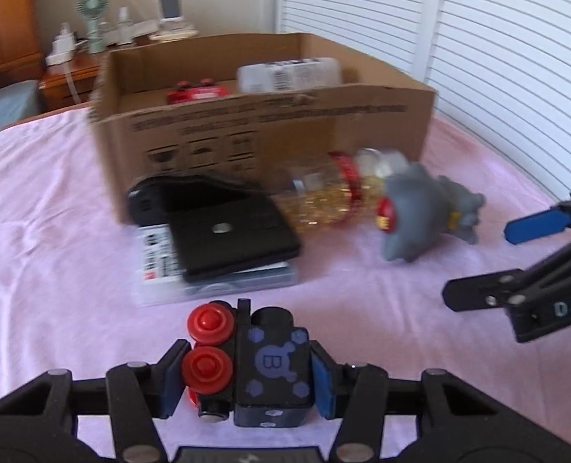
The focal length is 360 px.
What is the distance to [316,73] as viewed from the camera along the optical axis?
320mm

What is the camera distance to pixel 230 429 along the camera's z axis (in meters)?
0.133

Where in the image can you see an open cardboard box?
(267, 131)

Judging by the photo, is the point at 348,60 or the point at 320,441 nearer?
the point at 320,441

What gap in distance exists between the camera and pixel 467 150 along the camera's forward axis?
0.359m

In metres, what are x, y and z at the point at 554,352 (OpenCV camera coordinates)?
(0.171, 0.069, 0.171)

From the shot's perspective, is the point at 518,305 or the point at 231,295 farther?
the point at 231,295

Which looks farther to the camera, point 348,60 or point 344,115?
point 348,60

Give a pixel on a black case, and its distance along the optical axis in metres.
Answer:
[233,238], 0.193 metres

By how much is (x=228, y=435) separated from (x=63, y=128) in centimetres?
36.4

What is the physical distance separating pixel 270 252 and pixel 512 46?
56.6cm

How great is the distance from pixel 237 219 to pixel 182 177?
0.135ft

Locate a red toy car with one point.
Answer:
(199, 92)

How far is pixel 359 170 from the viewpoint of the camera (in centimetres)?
22.3

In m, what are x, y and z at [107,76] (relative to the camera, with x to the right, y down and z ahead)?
(-0.154, -0.143, 0.275)

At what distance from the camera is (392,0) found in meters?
0.691

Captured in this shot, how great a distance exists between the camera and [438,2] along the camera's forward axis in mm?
551

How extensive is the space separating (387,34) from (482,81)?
314 millimetres

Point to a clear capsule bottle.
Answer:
[320,194]

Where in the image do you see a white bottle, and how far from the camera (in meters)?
(291, 75), 0.310 meters

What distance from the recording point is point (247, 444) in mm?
129

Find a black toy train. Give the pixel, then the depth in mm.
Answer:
[272,364], 126 mm

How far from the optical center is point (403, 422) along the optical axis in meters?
0.140
